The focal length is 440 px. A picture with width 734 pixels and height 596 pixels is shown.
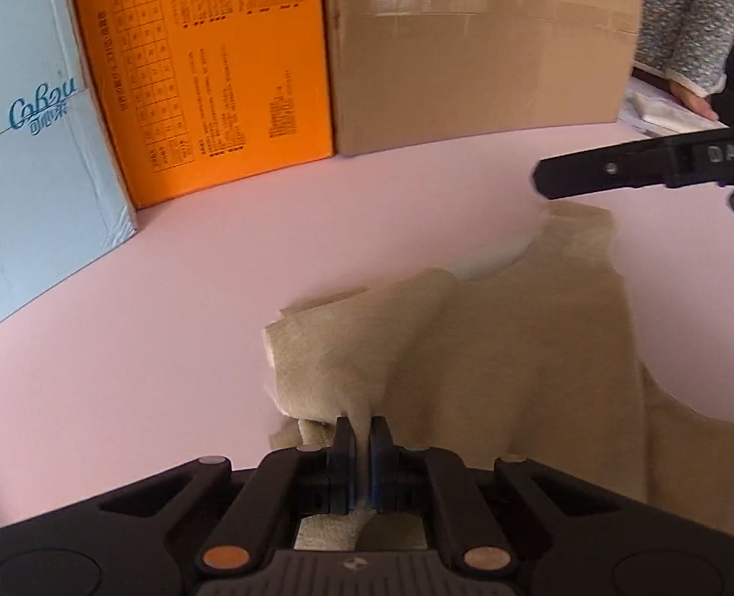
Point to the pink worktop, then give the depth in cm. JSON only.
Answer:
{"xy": [177, 314], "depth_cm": 27.7}

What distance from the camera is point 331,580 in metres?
0.054

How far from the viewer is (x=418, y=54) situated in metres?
0.375

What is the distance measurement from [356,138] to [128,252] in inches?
9.29

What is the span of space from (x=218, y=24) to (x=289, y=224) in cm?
18.5

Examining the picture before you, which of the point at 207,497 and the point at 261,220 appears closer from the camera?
the point at 207,497

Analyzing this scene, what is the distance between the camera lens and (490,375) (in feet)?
0.657

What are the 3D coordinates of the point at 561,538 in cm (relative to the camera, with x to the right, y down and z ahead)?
(3.2, 3.8, 5.9)

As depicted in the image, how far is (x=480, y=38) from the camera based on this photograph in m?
0.384

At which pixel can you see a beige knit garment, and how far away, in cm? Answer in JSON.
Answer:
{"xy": [522, 350], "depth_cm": 21.0}

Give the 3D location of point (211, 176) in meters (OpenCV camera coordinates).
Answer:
(-0.144, -0.115, 0.390)

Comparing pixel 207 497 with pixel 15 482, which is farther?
pixel 15 482

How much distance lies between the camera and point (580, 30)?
41.1 centimetres

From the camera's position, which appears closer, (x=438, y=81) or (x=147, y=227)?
(x=147, y=227)

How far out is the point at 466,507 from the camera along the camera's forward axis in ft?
0.245

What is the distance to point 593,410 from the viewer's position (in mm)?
180

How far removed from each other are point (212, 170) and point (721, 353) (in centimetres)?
44.7

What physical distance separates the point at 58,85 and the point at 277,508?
319mm

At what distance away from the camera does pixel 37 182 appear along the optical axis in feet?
0.843
